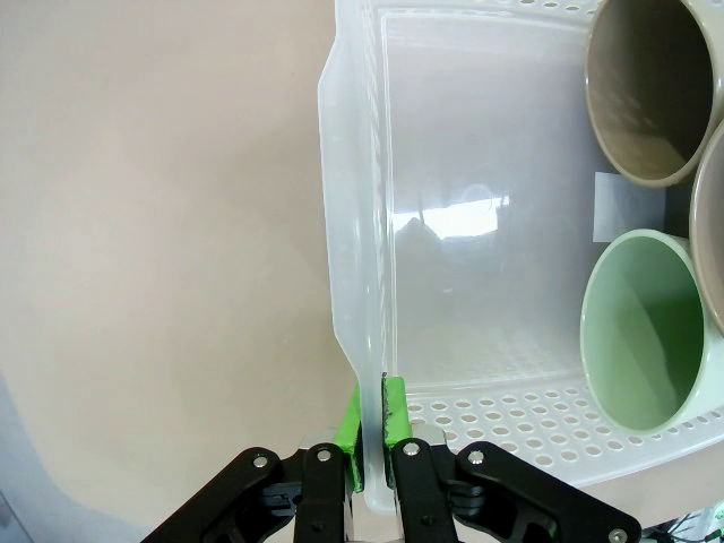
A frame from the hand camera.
1. Depth of the point at (x=121, y=98) from the viewer?
20.1 centimeters
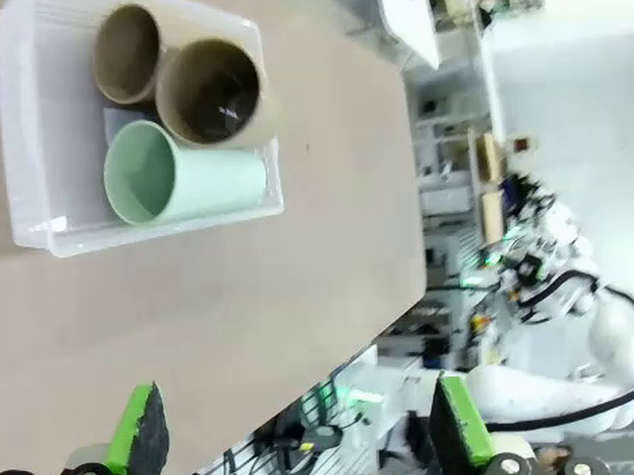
2. Depth of the point at (x=236, y=70) from the viewer?
39.8 centimeters
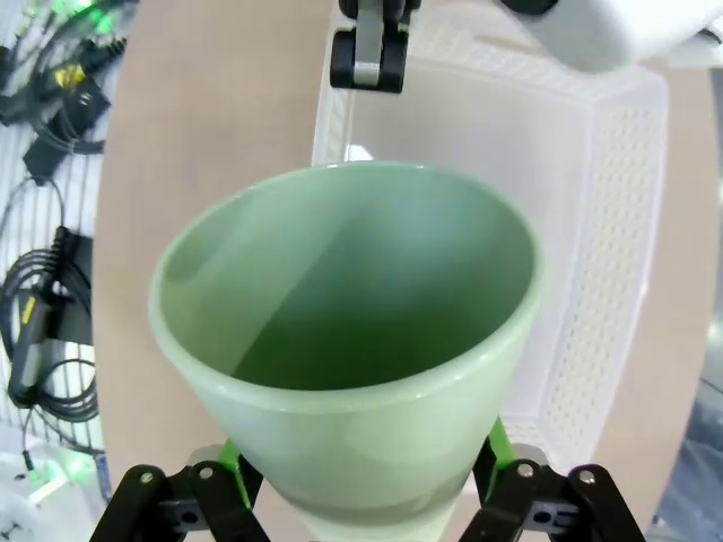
3. Depth of the point at (x=512, y=335) from the viewer?
6.4 centimeters
